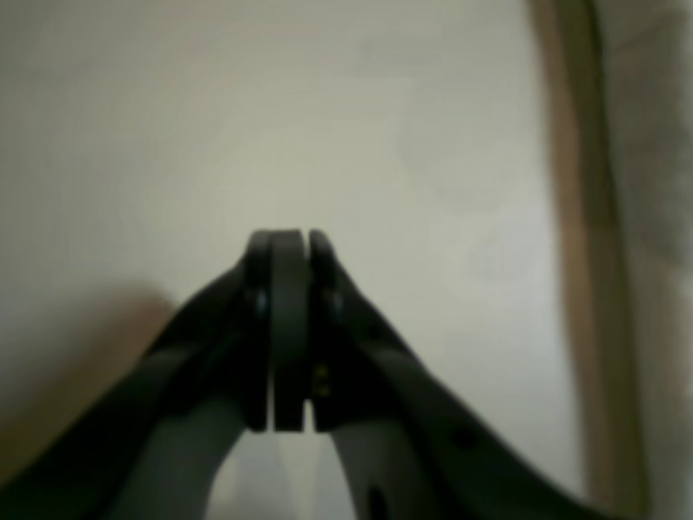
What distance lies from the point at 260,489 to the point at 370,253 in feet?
0.329

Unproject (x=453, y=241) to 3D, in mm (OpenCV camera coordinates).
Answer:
(39, -7, 186)

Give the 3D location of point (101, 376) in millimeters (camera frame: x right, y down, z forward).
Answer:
(-103, 49, 186)

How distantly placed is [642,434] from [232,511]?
147mm

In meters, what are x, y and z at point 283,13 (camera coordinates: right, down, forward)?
(-0.028, -0.105, 0.207)

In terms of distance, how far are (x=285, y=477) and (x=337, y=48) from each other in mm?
175

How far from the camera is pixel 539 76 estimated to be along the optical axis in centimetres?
19.5

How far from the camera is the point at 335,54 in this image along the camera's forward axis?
0.670ft

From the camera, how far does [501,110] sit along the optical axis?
0.195 meters

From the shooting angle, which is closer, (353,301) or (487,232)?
(353,301)

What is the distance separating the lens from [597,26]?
0.196 metres

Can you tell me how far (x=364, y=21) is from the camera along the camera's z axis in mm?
205

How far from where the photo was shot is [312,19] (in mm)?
206

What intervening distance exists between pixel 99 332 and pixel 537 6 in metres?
0.220

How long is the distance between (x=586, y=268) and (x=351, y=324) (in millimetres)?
123

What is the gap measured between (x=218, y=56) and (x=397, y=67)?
0.252 ft

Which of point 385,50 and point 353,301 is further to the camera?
point 385,50

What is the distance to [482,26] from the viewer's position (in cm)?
20.2

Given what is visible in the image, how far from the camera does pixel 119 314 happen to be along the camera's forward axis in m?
0.190

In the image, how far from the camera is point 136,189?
197 mm
